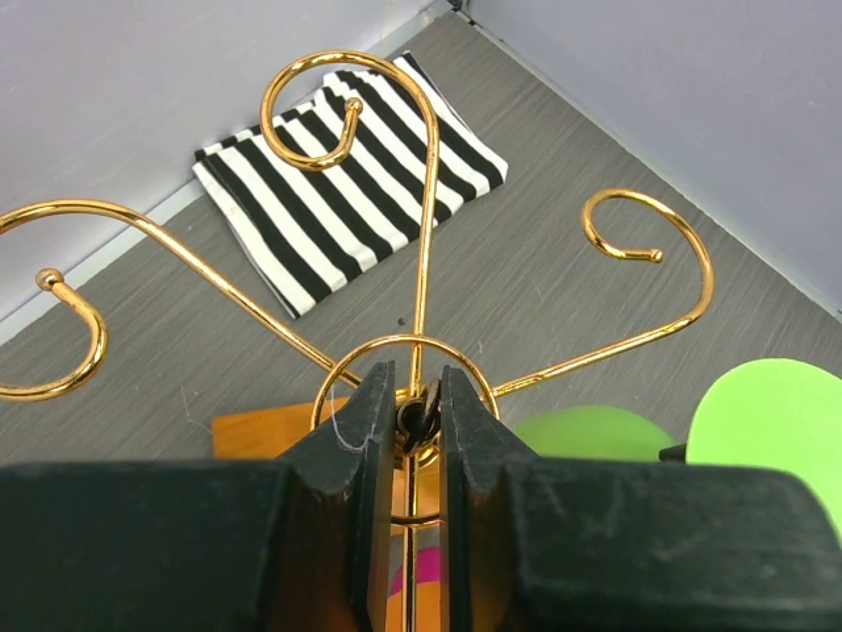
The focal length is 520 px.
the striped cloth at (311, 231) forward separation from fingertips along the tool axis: 12 in
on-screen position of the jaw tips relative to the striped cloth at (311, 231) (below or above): below
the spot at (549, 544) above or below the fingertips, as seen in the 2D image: below
